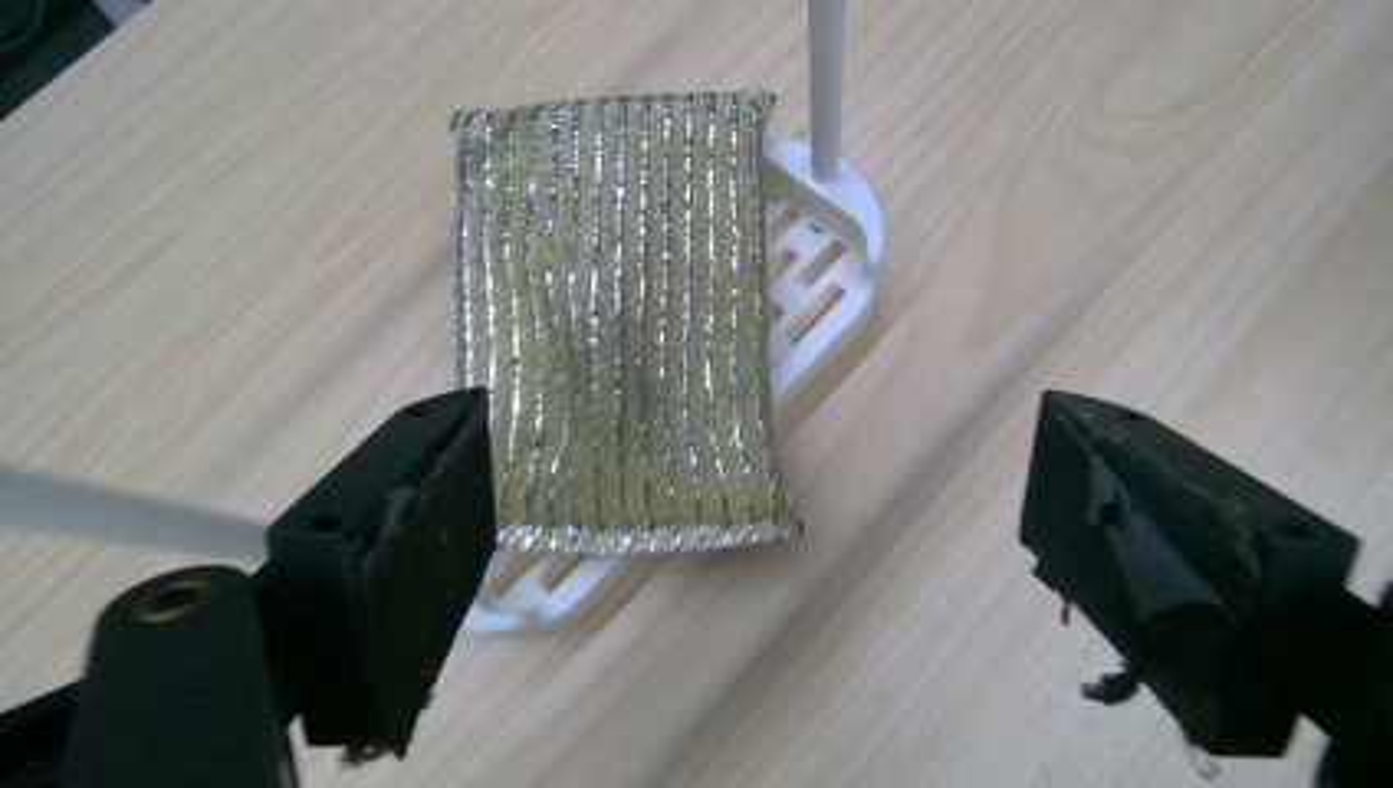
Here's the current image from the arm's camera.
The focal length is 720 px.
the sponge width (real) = 3.4 in
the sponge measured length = 5.1 in
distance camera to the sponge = 7.6 in
